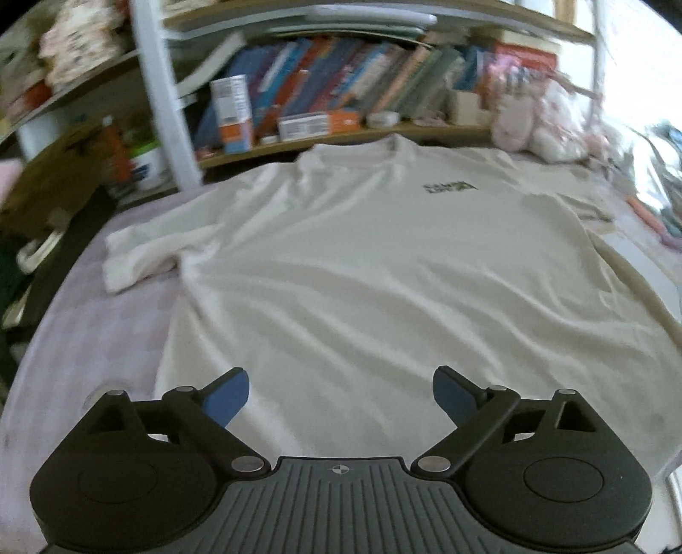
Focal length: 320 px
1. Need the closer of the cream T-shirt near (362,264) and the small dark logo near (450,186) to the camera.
the cream T-shirt
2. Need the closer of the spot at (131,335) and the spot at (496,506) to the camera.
the spot at (496,506)
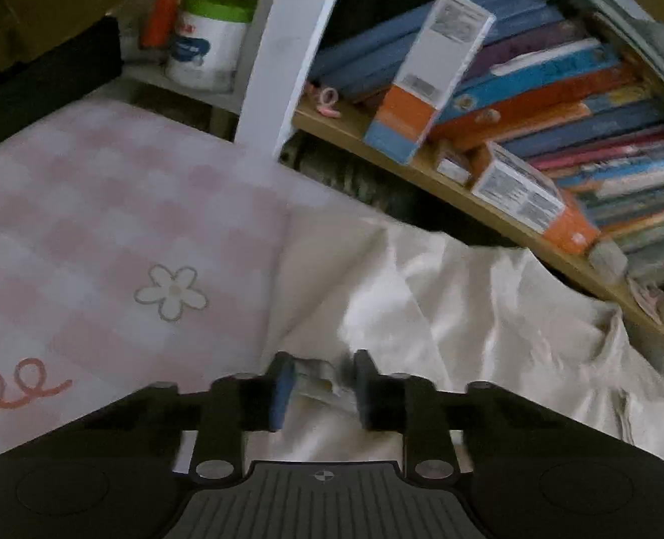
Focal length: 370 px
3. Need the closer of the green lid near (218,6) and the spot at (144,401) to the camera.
the spot at (144,401)
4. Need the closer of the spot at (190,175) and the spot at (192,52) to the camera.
the spot at (190,175)
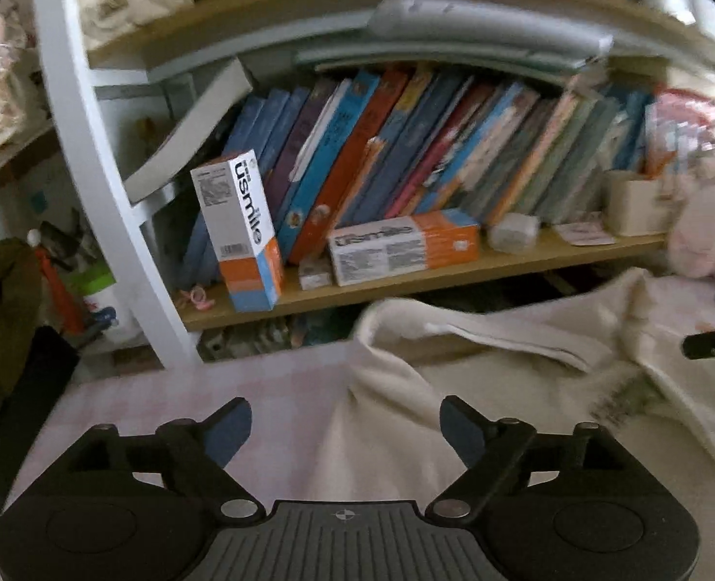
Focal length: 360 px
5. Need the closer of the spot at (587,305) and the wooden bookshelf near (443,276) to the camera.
the spot at (587,305)
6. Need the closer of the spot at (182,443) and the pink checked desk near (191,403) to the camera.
the spot at (182,443)
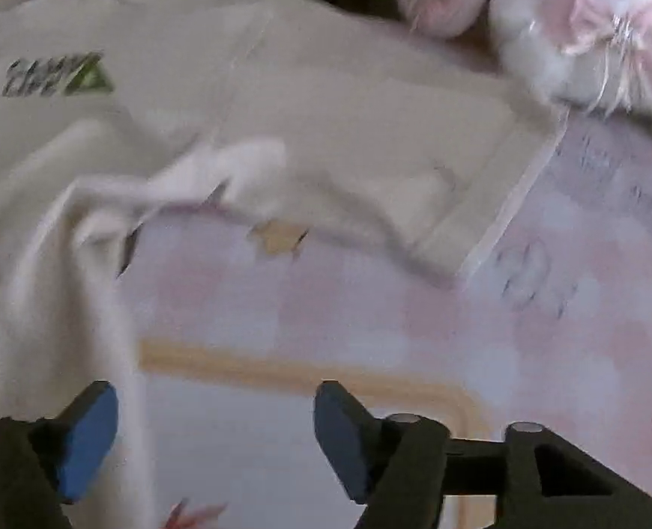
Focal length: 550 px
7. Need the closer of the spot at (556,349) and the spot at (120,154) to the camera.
the spot at (556,349)
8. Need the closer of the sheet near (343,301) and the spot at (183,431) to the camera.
the spot at (183,431)
